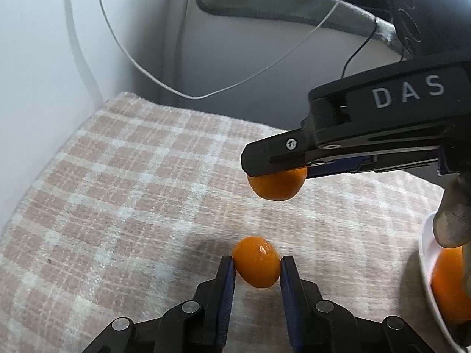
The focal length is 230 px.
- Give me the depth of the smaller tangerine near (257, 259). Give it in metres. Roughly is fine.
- 0.11 metres or so.
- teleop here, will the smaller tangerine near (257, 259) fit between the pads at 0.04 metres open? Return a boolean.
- True
